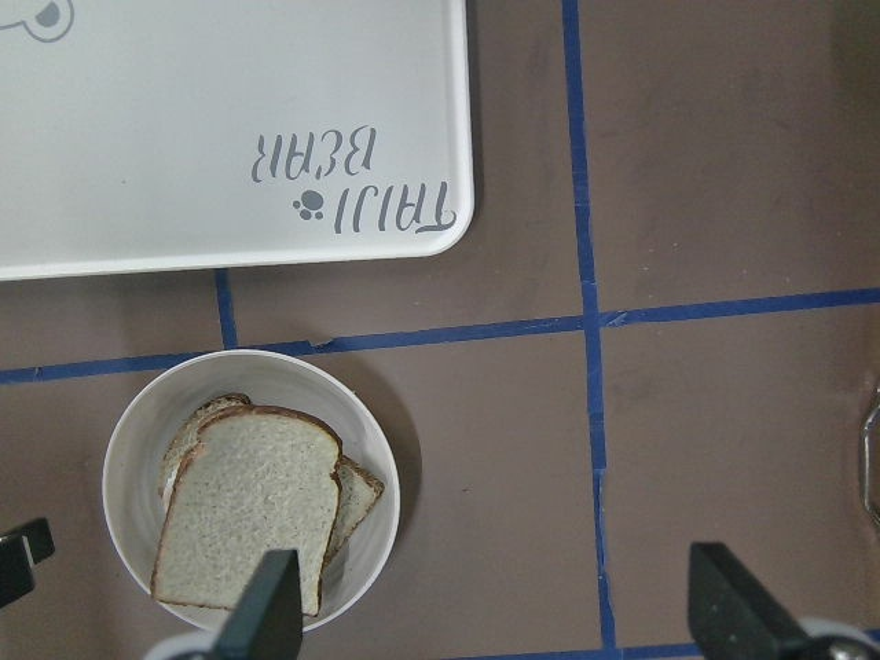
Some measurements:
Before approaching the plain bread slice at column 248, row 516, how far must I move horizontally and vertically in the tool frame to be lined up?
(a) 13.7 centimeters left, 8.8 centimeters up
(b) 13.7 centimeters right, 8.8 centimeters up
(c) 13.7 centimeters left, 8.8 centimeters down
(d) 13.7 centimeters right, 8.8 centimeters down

(c) 13.7 centimeters left, 8.8 centimeters down

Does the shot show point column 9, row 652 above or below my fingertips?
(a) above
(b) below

(b) below

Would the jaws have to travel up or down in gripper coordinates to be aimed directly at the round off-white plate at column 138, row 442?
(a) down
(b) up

(a) down

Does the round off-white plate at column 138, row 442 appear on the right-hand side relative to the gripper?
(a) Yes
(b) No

(b) No

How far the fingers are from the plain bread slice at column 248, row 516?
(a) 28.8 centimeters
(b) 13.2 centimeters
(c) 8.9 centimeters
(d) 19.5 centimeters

(a) 28.8 centimeters

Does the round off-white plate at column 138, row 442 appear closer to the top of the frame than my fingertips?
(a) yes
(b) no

(a) yes

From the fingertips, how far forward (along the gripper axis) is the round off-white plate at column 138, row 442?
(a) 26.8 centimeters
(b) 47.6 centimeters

(a) 26.8 centimeters

